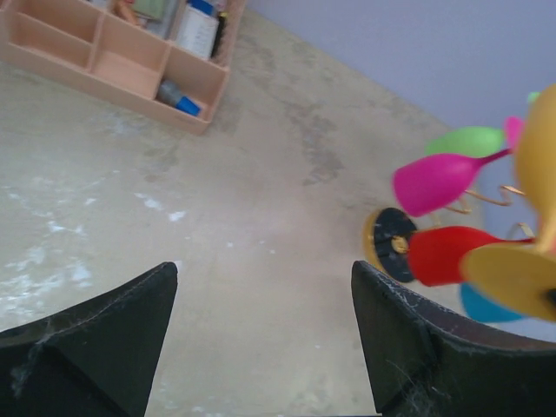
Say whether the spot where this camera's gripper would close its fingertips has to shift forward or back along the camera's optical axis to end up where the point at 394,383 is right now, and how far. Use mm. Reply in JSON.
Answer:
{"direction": "back", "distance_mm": 53}

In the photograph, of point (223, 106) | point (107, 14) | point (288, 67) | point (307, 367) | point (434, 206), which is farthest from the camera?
point (288, 67)

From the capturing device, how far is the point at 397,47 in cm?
72.5

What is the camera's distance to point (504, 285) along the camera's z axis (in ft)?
0.713

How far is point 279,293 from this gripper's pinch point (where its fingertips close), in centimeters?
38.6

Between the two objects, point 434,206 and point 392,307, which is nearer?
point 392,307

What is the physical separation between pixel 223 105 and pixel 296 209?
21.4cm

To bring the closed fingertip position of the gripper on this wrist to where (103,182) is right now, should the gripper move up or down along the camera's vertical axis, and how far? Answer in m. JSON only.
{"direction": "up", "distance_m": 0.062}

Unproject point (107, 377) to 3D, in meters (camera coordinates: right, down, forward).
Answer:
(-0.046, 0.044, 0.088)

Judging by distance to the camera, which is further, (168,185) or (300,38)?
(300,38)

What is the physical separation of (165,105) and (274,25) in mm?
353

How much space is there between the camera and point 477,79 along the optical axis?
0.790 metres

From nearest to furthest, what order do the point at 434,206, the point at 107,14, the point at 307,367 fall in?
1. the point at 107,14
2. the point at 434,206
3. the point at 307,367

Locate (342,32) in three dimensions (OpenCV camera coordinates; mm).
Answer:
(126, -375, 702)

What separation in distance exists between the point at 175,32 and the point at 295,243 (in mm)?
370

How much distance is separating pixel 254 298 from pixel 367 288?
0.396 m

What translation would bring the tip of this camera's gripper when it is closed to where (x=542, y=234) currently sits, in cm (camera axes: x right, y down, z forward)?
(17.3, -1.0, 6.3)

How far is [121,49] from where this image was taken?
17.73 inches

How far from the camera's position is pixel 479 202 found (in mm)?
909

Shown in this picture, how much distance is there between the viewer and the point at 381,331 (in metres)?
0.106

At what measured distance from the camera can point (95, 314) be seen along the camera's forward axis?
0.086 meters

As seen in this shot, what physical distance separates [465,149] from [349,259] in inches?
10.27

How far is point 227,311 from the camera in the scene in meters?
0.471

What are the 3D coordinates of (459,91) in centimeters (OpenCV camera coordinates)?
(43.8, -29.7, 82.9)

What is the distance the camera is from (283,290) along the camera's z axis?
526 millimetres

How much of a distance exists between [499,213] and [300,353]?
2.343 feet

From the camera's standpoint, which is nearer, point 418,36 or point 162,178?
point 162,178
